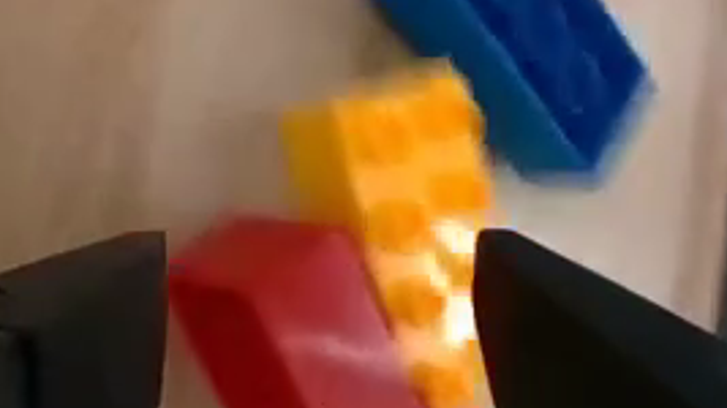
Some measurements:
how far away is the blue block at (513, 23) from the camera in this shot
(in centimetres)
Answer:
approximately 17.9 centimetres
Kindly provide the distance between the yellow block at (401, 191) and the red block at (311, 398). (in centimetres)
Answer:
approximately 4.1 centimetres
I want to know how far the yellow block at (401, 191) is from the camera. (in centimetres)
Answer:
approximately 15.8 centimetres
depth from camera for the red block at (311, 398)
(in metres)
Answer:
approximately 0.137 metres
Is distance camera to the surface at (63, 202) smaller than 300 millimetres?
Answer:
yes
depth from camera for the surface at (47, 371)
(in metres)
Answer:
approximately 0.067 metres
